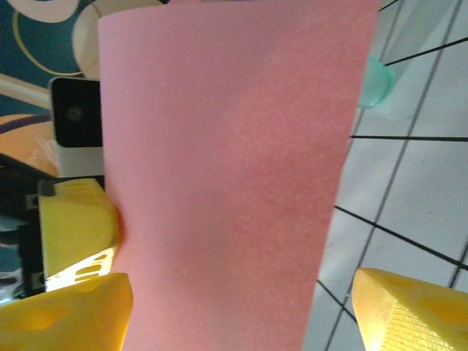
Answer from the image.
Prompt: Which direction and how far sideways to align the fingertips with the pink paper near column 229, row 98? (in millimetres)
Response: left: 3 millimetres

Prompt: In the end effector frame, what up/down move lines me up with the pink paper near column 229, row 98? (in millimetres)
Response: up: 55 millimetres

